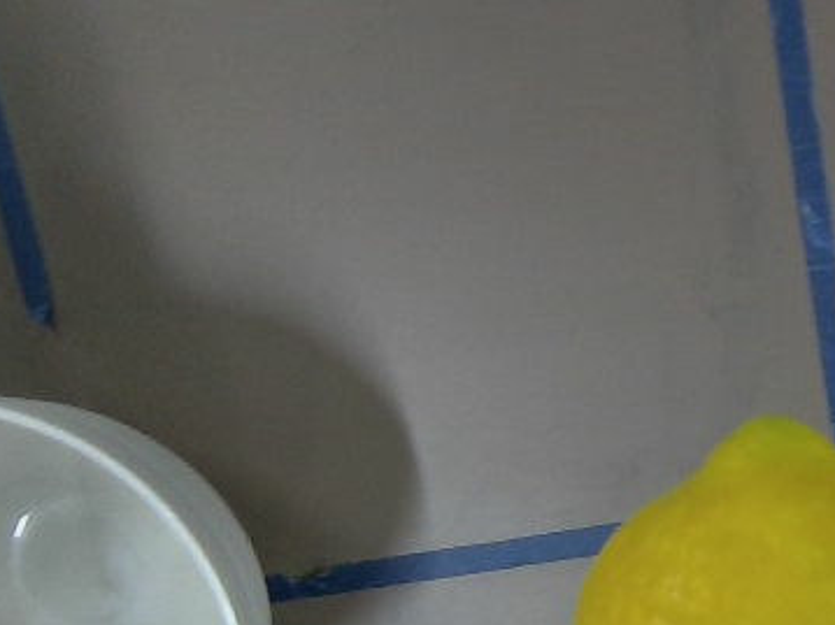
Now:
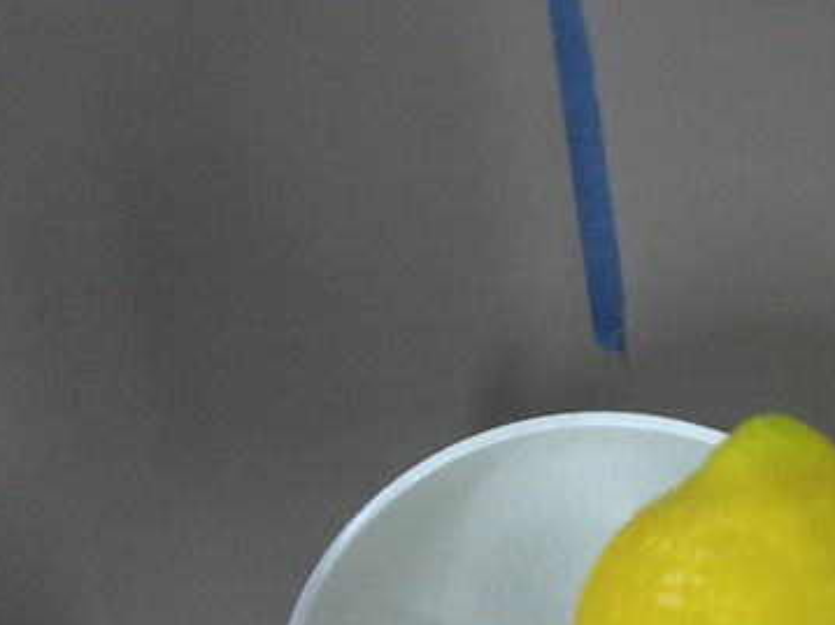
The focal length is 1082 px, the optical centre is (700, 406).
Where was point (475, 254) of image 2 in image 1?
out of view
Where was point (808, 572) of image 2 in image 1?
moved
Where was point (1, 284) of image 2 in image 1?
out of view
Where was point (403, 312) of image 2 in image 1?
out of view
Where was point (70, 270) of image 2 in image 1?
out of view
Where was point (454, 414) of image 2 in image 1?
out of view
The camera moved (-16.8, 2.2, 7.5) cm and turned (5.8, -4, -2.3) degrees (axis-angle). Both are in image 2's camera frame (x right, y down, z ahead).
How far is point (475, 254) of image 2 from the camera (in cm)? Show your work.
In image 1: out of view, so can't triangulate
Estimated depth ≈ 28.5 cm
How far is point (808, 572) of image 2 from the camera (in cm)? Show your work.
In image 1: it moved, so can't triangulate
Estimated depth ≈ 14.4 cm
